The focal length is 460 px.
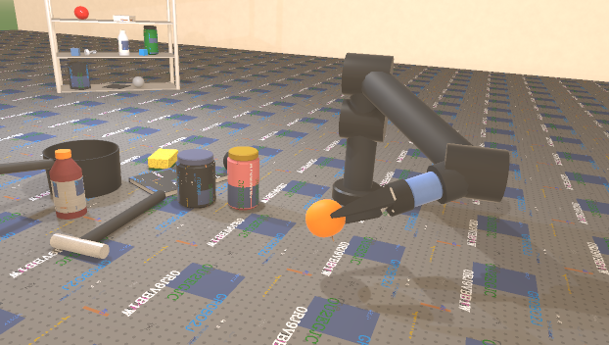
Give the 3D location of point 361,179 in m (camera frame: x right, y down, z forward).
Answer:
(0.136, 0.018, 1.104)

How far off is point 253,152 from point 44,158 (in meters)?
0.485

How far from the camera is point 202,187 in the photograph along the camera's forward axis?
103.7 cm

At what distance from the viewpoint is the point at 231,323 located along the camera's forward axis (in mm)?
682

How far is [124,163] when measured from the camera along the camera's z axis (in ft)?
4.320

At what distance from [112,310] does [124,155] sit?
30.42 inches

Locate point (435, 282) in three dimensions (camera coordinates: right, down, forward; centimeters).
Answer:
(23.1, 19.4, 81.8)

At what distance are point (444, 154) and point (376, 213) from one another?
16.0cm

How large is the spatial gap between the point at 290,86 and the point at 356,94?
5.436 feet

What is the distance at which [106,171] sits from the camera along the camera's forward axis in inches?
42.80

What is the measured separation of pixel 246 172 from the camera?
102.3cm

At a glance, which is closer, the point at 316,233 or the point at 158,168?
the point at 316,233

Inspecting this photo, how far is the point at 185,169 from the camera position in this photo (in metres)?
1.018

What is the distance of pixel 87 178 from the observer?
3.481ft

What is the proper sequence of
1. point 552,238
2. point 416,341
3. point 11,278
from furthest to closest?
point 552,238, point 11,278, point 416,341

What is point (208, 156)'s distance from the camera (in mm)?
1039

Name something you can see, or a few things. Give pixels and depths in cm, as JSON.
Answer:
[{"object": "hammer", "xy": [105, 230], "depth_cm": 89.3}, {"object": "pot", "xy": [94, 171], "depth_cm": 106.4}, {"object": "jar", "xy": [243, 177], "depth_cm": 102.6}]

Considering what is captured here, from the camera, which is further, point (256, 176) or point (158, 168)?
point (158, 168)
